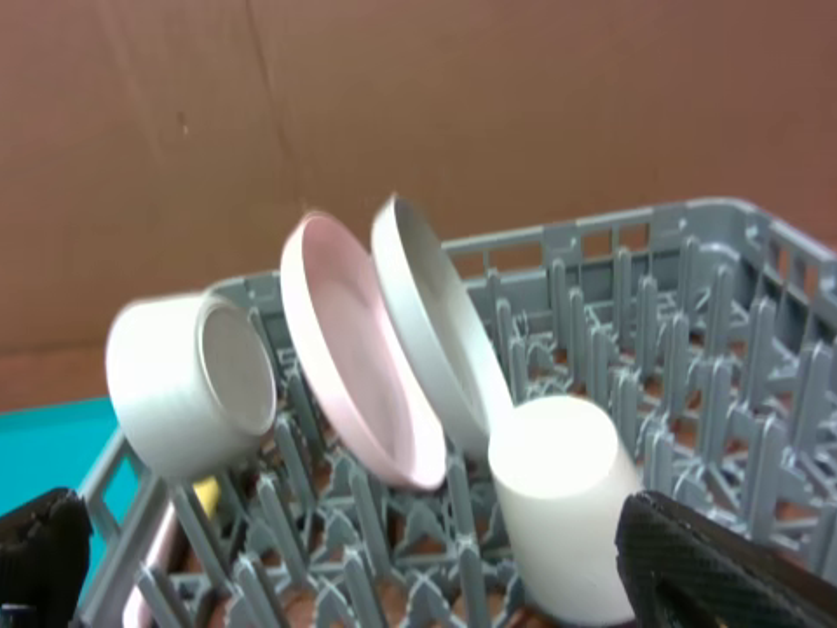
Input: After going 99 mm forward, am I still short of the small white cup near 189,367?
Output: Yep.
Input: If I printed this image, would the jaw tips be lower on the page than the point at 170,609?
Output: Nope.
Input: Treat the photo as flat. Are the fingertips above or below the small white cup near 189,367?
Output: Below.
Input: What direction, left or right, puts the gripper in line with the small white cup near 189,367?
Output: Left.
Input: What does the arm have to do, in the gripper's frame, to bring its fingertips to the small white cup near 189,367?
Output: 87 mm left; 80 mm down; 187 mm forward.
